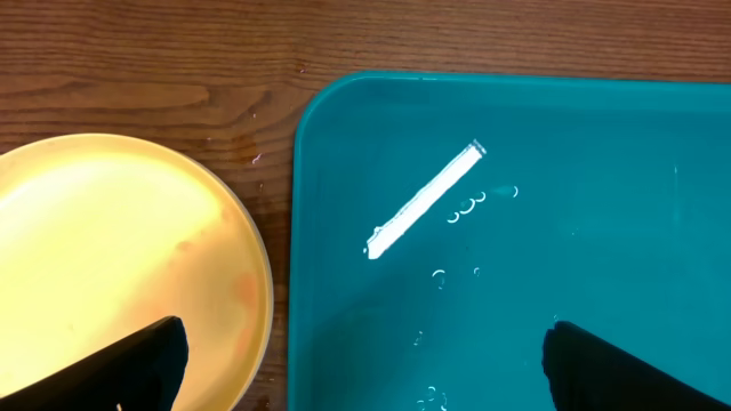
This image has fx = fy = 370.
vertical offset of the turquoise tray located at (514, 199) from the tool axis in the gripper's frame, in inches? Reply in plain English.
In the gripper's frame, the vertical correction needed to align with the turquoise tray located at (514, 199) is 1.2 inches down.

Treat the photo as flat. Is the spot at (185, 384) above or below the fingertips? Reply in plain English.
The spot at (185, 384) appears below the fingertips in the photo.

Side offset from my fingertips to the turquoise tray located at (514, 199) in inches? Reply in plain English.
3.8 inches right to line up with the turquoise tray.

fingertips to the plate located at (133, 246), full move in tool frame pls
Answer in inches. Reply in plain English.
Measured from the fingertips in gripper coordinates, the plate located at (133, 246) lies 5.5 inches left, 1.8 inches down and 4.6 inches forward.

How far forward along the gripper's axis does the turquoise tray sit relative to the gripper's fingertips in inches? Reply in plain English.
Looks like 5.9 inches.

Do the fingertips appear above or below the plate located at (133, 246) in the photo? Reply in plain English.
In the photo, the fingertips are below the plate located at (133, 246).

